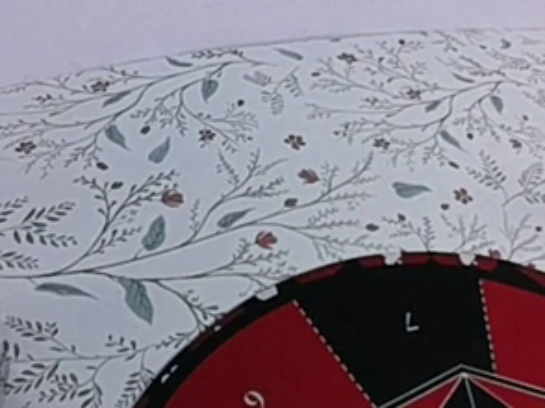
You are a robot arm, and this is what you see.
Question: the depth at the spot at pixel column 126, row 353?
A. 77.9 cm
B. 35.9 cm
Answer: B

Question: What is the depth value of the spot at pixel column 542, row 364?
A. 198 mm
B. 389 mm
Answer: B

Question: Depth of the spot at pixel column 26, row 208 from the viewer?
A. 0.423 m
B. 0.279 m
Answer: A

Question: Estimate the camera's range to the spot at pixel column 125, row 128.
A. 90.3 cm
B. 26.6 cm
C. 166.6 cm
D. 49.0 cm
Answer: D

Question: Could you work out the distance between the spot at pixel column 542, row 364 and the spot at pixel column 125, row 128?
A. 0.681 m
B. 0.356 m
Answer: B

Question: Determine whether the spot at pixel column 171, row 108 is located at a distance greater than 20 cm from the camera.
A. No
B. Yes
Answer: B

